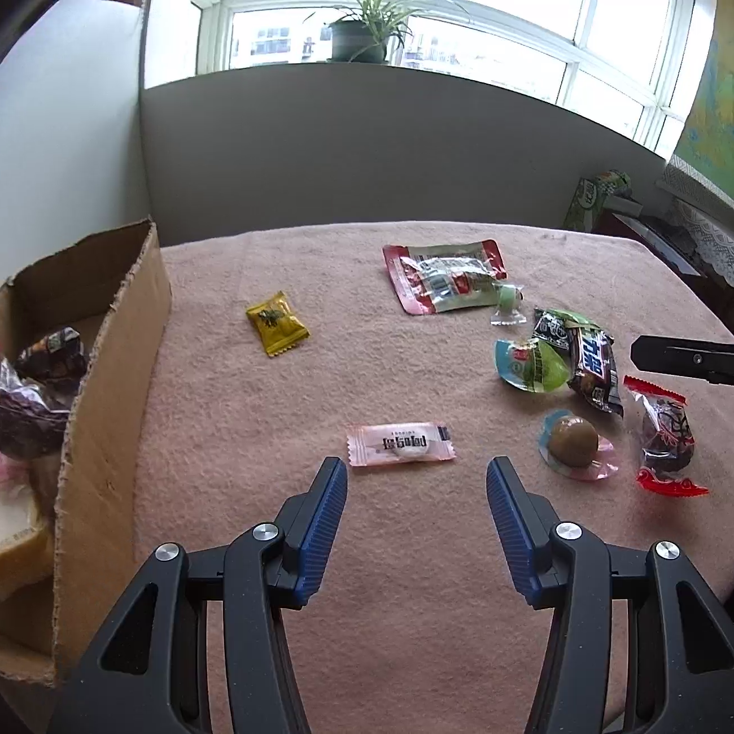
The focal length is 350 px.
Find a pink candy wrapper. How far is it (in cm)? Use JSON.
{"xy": [400, 444], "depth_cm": 16.0}
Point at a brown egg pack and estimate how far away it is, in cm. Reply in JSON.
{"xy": [573, 444], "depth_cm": 16.4}
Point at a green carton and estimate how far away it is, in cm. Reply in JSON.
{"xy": [595, 195], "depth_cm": 79.0}
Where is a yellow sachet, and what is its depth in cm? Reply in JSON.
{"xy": [276, 322], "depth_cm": 20.0}
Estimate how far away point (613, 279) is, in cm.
34.2
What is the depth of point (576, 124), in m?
0.680
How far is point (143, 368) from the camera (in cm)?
14.6
